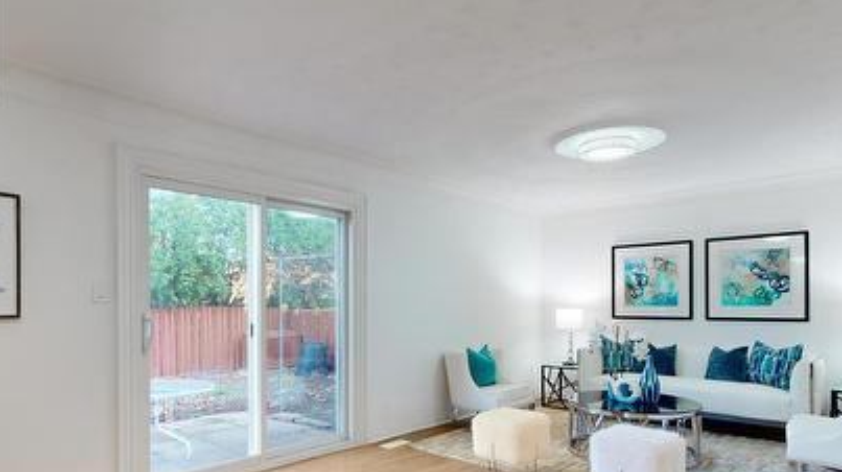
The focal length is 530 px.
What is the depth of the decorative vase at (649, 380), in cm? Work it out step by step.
Edges: (649, 356), (654, 410)
Actual size ≈ 41.4 cm
Size in the image = √((654 − 649)² + (410 − 356)²) = 54 px
Distance = focal length × actual size ÷ size in the image = 530 × 41.4 ÷ 54 = 406.3 cm
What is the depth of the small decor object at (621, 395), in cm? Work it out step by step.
Edges: (605, 397), (640, 397)
Actual size ≈ 27.7 cm
Size in the image = 640 − 605 = 35 px
Distance = focal length × actual size ÷ size in the image = 530 × 27.7 ÷ 35 = 419.5 cm
